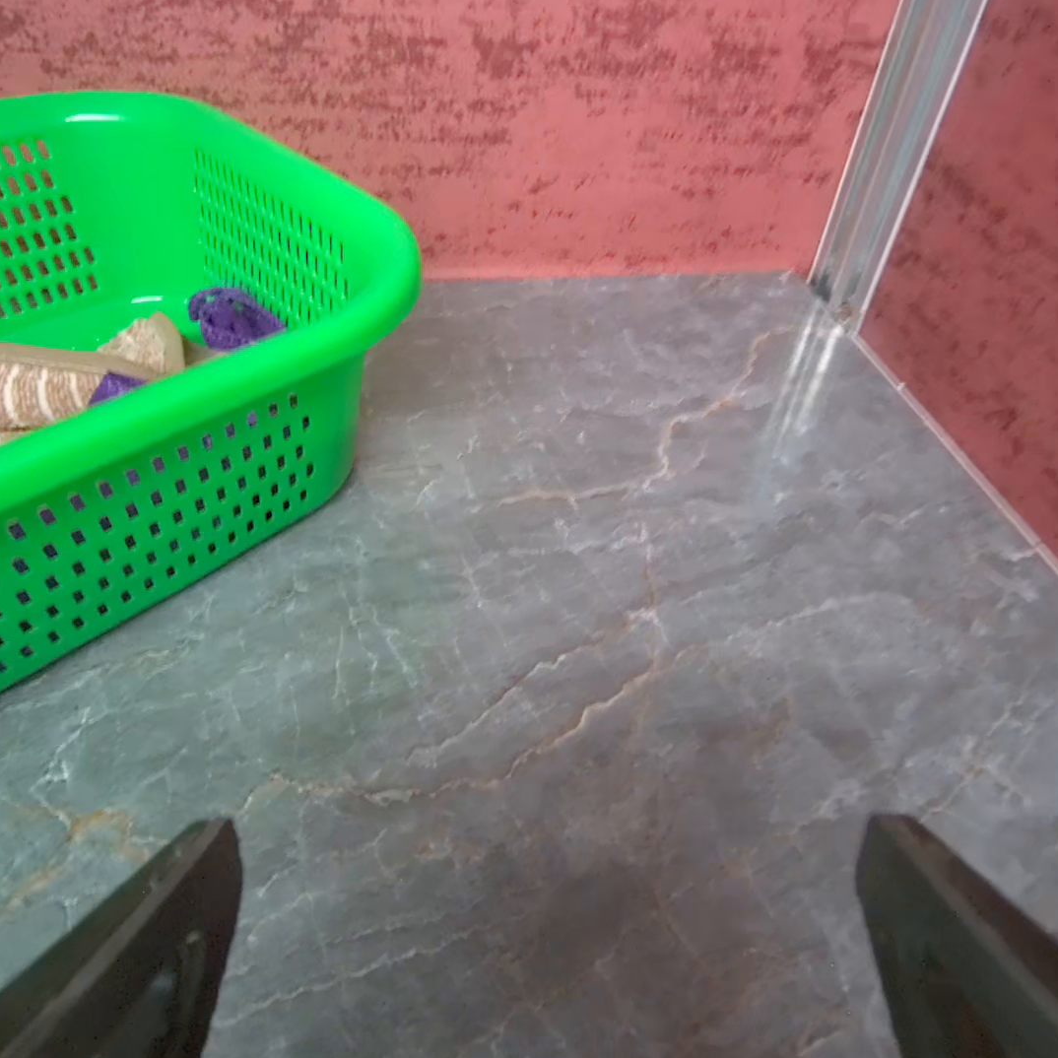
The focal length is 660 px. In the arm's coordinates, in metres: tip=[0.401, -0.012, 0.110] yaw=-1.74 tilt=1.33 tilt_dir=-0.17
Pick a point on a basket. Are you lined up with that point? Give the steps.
Basket: pixel (22, 219)
Spot straight below the gripper: (536, 1046)
Offset right in the picture ≈ -0.263 m
Offset up in the picture ≈ 0.289 m
Picture right, in the arm's axes = (cos(yaw), sin(yaw)) = (cos(-1.74), sin(-1.74)) = (-0.168, -0.986)
Picture up, in the arm's axes = (-sin(yaw), cos(yaw)) = (0.986, -0.168)
Move = offset right × picture right + offset up × picture up = -0.263 × (-0.168, -0.986) + 0.289 × (0.986, -0.168) = (0.329, 0.211) m
Goal = tip + move = (0.401, -0.012) + (0.329, 0.211) = (0.730, 0.199) m
Length of the move = √(0.329² + 0.211²) = 0.391 m
Lined up (within 0.02 m)? 0.391 ≥ 0.02, so no
